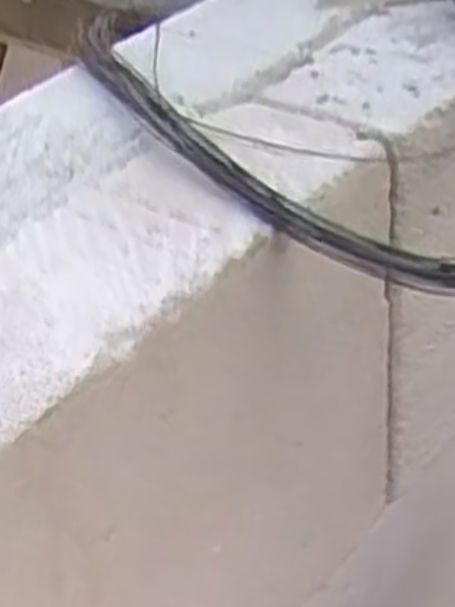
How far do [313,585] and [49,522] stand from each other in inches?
7.81

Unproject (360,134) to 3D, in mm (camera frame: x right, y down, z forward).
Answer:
(49, -61, 364)

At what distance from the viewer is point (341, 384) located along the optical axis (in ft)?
1.252

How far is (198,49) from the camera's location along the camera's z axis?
16.75 inches

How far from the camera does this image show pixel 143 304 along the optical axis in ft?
0.937

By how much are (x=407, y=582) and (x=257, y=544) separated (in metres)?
0.195

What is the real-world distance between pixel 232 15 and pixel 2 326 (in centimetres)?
22.2

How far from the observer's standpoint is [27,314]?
28.7cm

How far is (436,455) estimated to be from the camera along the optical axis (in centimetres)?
49.0

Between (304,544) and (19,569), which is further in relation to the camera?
(304,544)

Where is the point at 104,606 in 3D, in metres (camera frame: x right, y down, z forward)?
(-0.039, 0.097, 0.304)

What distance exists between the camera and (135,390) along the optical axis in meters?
0.281

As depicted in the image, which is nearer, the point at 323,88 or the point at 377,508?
the point at 323,88

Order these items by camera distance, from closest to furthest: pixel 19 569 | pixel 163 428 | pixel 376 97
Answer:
1. pixel 19 569
2. pixel 163 428
3. pixel 376 97

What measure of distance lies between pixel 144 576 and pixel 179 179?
13.4cm

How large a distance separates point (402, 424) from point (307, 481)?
0.251 feet

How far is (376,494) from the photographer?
45.3 centimetres

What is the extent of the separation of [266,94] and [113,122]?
64 millimetres

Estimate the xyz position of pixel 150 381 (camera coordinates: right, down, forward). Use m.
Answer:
(-0.023, 0.023, 0.286)

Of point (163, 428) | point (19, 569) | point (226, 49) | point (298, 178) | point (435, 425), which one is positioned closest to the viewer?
point (19, 569)

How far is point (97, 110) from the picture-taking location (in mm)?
382

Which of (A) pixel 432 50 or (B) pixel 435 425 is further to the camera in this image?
(B) pixel 435 425

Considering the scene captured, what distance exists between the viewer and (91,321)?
11.03 inches
